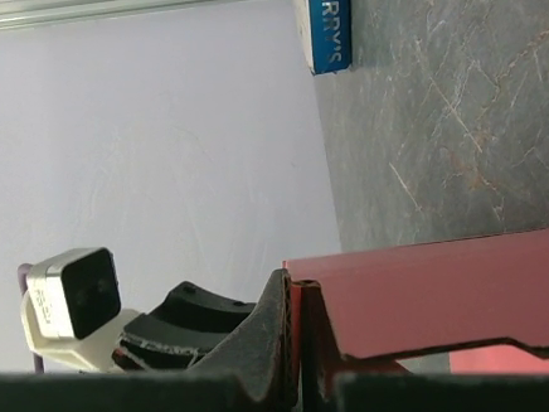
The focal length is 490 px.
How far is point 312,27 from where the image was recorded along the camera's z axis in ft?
1.245

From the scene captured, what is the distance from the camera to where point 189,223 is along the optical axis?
736 millimetres

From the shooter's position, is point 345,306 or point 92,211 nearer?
point 345,306

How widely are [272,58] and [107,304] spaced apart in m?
0.560

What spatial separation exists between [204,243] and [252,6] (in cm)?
37.2

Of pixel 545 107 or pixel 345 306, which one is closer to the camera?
pixel 345 306

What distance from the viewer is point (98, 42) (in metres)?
0.774

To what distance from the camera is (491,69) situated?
16.5cm

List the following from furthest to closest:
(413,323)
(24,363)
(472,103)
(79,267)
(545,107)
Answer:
1. (24,363)
2. (79,267)
3. (472,103)
4. (545,107)
5. (413,323)

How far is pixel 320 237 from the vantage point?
722 millimetres

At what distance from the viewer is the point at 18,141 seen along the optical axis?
2.489 feet

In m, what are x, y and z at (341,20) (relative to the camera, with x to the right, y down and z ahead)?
(0.052, -0.141, 0.377)

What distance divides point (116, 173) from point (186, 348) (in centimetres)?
55.9

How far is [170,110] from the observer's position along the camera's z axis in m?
0.758

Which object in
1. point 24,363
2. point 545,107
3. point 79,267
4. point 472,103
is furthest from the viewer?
point 24,363

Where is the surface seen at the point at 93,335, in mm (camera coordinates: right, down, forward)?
(-97, 70, 267)

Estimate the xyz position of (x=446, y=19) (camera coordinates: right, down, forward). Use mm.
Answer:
(70, -76, 198)

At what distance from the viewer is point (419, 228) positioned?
0.276 m

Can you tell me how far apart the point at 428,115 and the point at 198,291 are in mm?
164

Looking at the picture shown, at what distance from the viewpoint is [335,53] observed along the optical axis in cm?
39.3

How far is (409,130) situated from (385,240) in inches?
4.70

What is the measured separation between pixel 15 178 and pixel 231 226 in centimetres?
32.9
